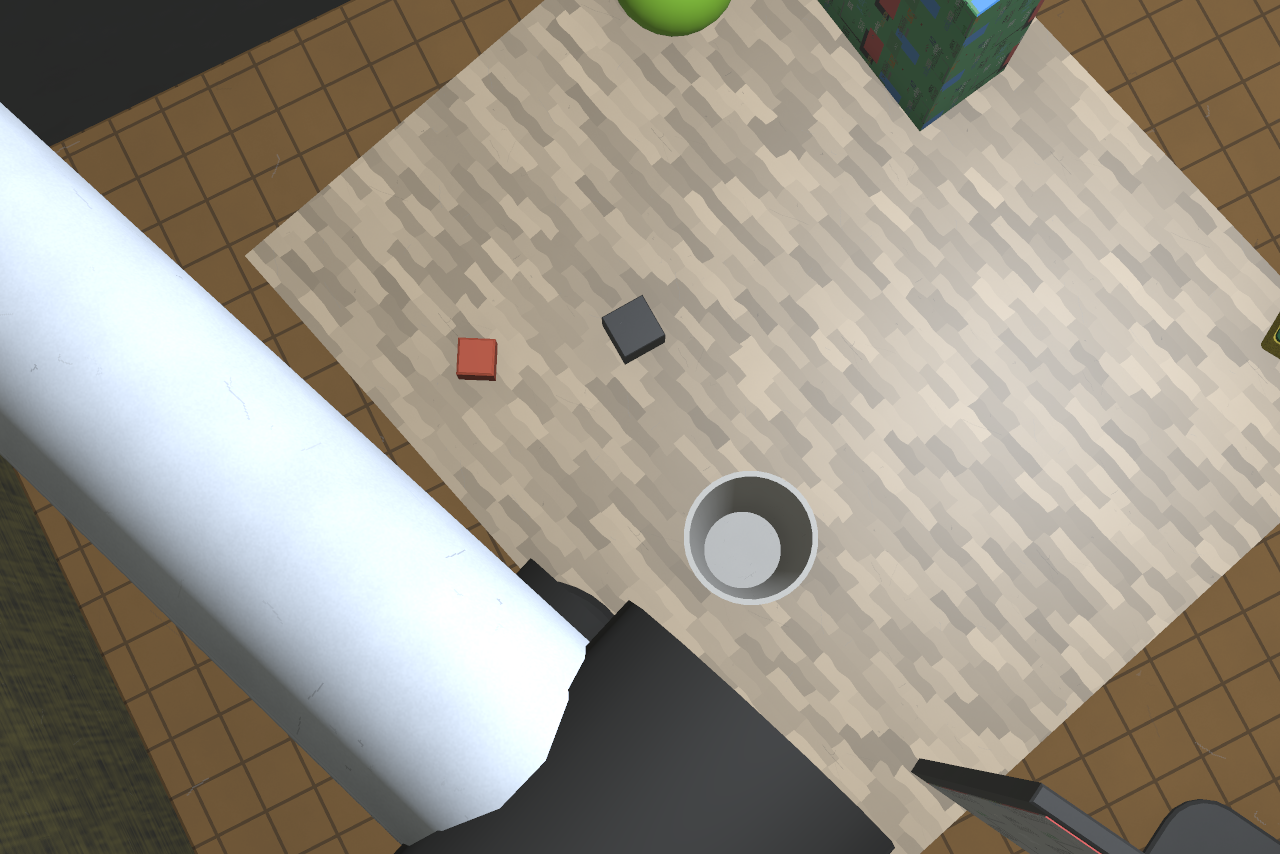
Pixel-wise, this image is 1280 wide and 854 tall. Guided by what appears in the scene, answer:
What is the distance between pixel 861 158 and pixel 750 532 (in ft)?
0.74

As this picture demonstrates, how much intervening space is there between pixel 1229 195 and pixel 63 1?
955 mm

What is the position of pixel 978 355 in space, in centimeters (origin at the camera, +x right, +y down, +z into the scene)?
(19.3, -4.1, 118.9)

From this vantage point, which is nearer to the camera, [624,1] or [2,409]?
[2,409]

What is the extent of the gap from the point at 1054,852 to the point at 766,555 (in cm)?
32.5

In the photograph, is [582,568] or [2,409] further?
[582,568]

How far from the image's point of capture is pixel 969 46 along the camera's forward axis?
41.83 inches

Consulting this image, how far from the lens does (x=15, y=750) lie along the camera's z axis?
1.23 meters

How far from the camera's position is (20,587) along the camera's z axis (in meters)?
1.43

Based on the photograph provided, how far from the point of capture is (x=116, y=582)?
1173 mm

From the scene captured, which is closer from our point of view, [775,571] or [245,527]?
[245,527]

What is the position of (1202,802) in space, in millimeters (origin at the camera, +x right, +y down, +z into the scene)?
(309, 206, 1149)

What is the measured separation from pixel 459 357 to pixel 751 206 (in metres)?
0.19

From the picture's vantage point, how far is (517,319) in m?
1.19

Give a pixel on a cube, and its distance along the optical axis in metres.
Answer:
(633, 329), 1.164 metres

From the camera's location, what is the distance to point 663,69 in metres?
1.21

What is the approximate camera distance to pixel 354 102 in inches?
47.63

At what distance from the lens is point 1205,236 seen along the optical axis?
3.930 ft
